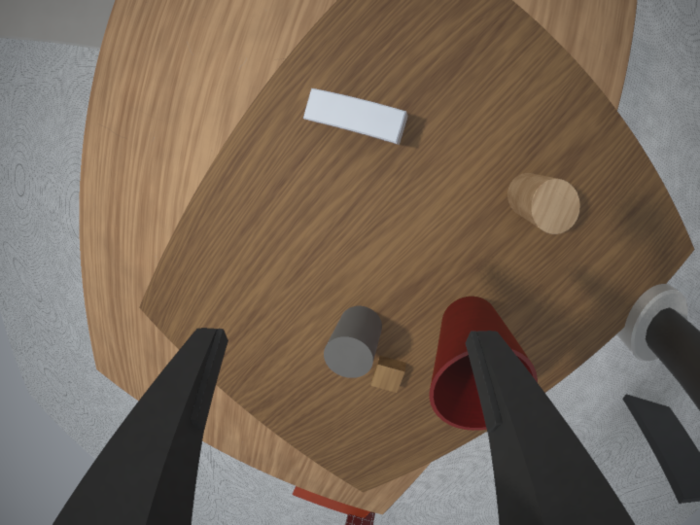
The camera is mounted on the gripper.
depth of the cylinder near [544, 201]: 19.5 cm.
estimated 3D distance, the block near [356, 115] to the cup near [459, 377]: 23.8 cm.
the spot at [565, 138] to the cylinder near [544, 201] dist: 9.7 cm.
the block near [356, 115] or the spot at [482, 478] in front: The block near [356, 115].
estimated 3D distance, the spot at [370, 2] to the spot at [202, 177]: 24.5 cm.
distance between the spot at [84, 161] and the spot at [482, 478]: 220.4 cm.
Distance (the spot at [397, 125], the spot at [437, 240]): 10.9 cm.
